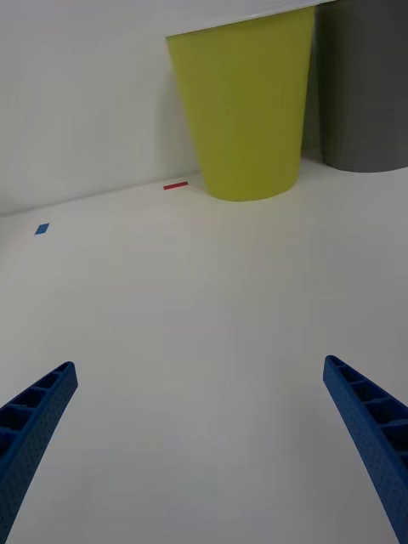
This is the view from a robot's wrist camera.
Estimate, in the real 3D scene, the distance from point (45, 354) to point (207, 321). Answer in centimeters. about 16.4 centimeters
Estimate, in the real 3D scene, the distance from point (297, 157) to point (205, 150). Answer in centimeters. about 14.7 centimeters
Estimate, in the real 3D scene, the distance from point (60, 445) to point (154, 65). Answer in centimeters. about 55.7 centimeters
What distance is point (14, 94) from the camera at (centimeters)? about 53.8 centimeters
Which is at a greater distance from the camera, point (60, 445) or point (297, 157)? point (297, 157)
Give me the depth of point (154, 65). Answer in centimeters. about 54.3 centimeters
